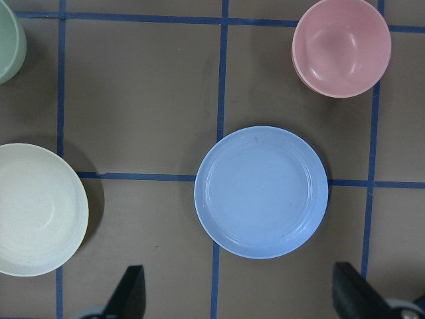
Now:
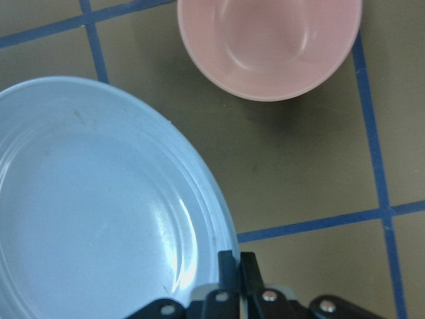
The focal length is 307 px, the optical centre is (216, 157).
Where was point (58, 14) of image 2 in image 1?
[206, 13]
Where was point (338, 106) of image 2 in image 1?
[358, 114]
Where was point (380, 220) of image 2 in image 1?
[366, 188]
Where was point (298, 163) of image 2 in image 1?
[327, 142]
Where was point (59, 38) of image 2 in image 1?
[202, 27]
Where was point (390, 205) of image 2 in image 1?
[374, 180]
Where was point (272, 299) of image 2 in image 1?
on the gripper
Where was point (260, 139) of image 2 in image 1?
[309, 122]
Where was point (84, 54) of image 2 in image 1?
[215, 42]
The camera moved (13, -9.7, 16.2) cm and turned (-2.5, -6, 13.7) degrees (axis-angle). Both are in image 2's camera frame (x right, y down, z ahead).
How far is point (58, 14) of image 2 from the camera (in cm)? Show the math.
In image 1: (206, 13)
Lens distortion: small
Corrected for the turn = (206, 13) rotated by (2.5, 6, -13.7) degrees = (202, 0)
Parallax in x = 202 - 58 = 144 px
Pixels from centre = 202 - 216 = -14 px
Depth = (focal length * move right - pixels from centre * move ahead) / parallax = (307 * 13 - (-14) * 16.2) / 144 = (3991 - (-226.8)) / 144 = 4217.8 / 144 = 29.3 cm
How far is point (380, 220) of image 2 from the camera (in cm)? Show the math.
In image 1: (366, 188)
Lens distortion: small
Corrected for the turn = (366, 188) rotated by (2.5, 6, -13.7) degrees = (409, 134)
Parallax in y = 134 - 220 = -86 px
Pixels from centre = 134 - 157 = -23 px
Depth = (focal length * move down - pixels from centre * move ahead) / parallax = (307 * (-9.7) - (-23) * 16.2) / (-86) = (-2977.9 - (-372.6)) / (-86) = -2605.3 / (-86) = 30.3 cm
